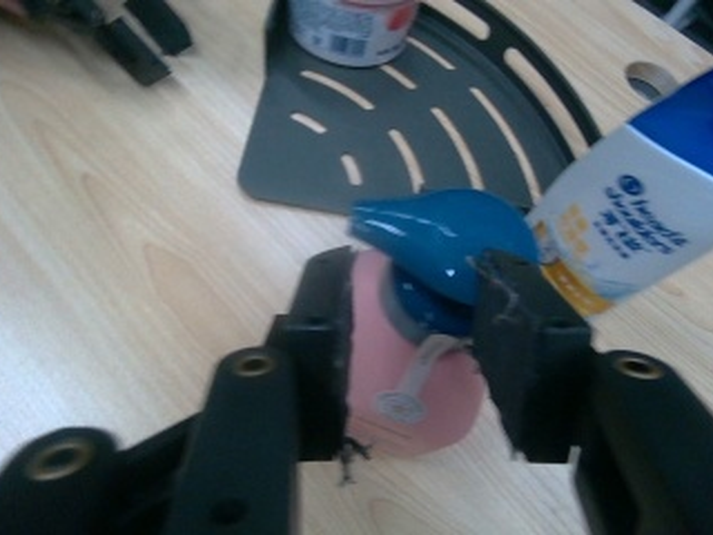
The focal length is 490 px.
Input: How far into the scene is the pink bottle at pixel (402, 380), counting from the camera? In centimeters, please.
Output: 15.2 centimeters
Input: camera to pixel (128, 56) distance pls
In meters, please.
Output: 0.282 meters
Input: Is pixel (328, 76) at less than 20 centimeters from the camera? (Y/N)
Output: N
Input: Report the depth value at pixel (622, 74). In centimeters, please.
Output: 39.1 centimeters
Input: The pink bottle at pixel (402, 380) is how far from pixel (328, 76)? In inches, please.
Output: 9.9 inches
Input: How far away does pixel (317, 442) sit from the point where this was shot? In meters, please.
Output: 0.081 meters
